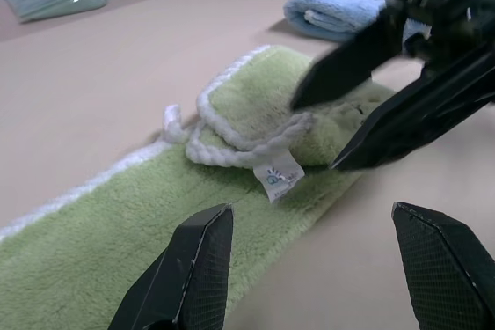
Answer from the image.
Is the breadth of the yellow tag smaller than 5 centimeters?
Not in frame.
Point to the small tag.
column 280, row 172
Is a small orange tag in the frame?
No.
